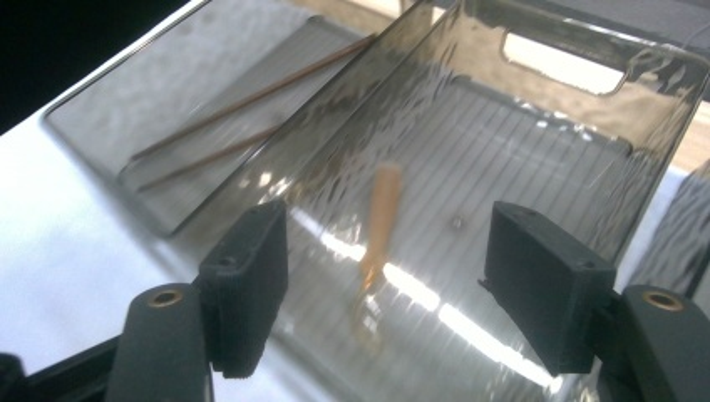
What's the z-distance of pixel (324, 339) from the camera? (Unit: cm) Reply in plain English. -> Measured from the camera, pixel (324, 339) is 22.9 cm away.
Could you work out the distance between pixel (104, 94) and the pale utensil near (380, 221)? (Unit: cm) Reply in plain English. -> Straight-line distance, pixel (104, 94) to the pale utensil near (380, 221): 22.6 cm.
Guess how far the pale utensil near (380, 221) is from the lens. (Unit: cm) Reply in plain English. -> In this image, the depth of the pale utensil near (380, 221) is roughly 26.1 cm.
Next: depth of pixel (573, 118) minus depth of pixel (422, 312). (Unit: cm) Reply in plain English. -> With pixel (422, 312) set to zero depth, pixel (573, 118) sits at 5.3 cm.
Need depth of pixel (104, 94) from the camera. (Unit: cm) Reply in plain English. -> Relative to the camera, pixel (104, 94) sits at a depth of 26.9 cm.
